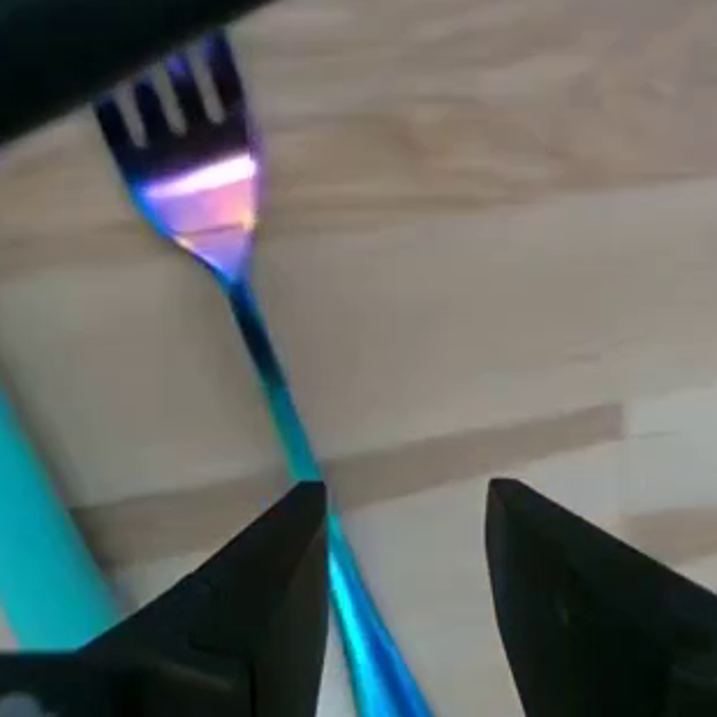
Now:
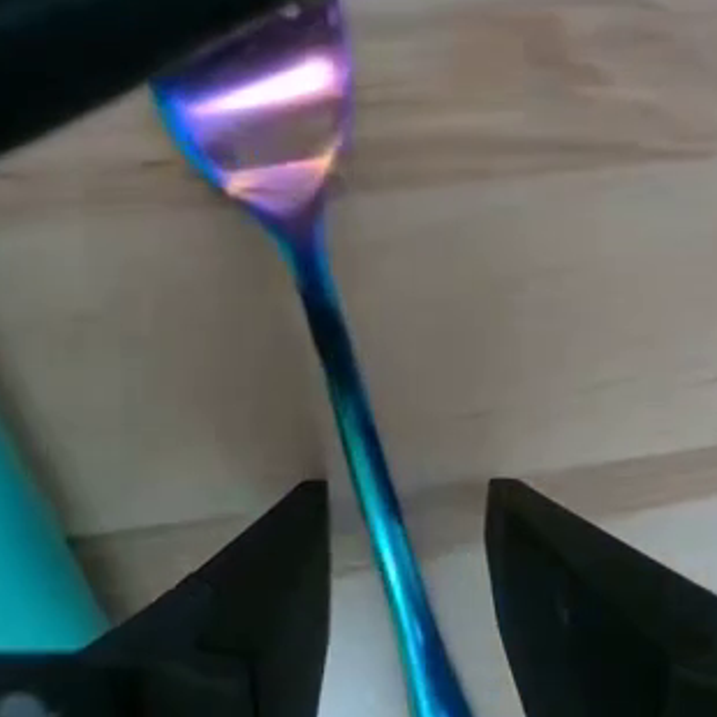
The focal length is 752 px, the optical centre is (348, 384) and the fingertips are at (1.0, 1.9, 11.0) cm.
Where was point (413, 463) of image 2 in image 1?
[328, 438]
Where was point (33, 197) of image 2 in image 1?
[40, 256]
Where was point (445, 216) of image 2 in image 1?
[338, 255]
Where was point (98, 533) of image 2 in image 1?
[94, 504]
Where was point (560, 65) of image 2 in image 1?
[412, 147]
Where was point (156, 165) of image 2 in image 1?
[125, 228]
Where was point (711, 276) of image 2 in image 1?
[538, 290]
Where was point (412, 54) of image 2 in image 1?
[303, 143]
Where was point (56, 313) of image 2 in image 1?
[58, 339]
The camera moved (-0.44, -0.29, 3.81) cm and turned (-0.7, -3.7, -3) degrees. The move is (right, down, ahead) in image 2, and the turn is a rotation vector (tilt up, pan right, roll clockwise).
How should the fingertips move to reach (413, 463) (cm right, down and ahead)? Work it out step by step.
In image 1: (328, 438)
Lens distortion: small
Corrected for the turn = (328, 438) rotated by (0.7, 3.7, 3) degrees = (374, 429)
Shift in x = 374 - 413 = -39 px
Pixels from centre = 374 - 348 = 26 px
Depth = (focal length · move right - pixels from centre · move ahead) / shift = (752 · (-0.44) - 26 · 3.81) / (-39) = (-330.88 - 99.06) / (-39) = -429.94 / (-39) = 11.0 cm
Right of the camera = (x - centre x) · depth / focal length = (413 - 348) · 11.0 / 752 = 1.0 cm
Down from the camera = (y - centre y) · depth / focal length = (463 - 384) · 11.0 / 752 = 1.2 cm
From the fingertips = (right, down, depth) - fingertips = (1.0, 1.2, 11.0) - (1.0, 1.9, 11.0) = (0.0, -0.7, 0.0) cm
Between the fingers? yes
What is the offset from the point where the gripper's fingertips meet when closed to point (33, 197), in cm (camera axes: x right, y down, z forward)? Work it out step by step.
In image 1: (40, 256)
Lens distortion: small
Corrected for the turn = (40, 256) rotated by (0.7, 3.7, 3) degrees = (102, 235)
Shift in x = 102 - 33 = 69 px
Pixels from centre = 102 - 348 = -246 px
Depth = (focal length · move right - pixels from centre · move ahead) / shift = (752 · (-0.44) - (-246) · 3.81) / 69 = (-330.88 - (-937.26)) / 69 = 606.38 / 69 = 8.8 cm
Right of the camera = (x - centre x) · depth / focal length = (33 - 348) · 8.8 / 752 = -3.7 cm
Down from the camera = (y - centre y) · depth / focal length = (197 - 384) · 8.8 / 752 = -2.2 cm
From the fingertips = (right, down, depth) - fingertips = (-3.7, -2.2, 8.8) - (1.0, 1.9, 11.0) = (-4.7, -4.1, -2.2) cm
Between the fingers? no
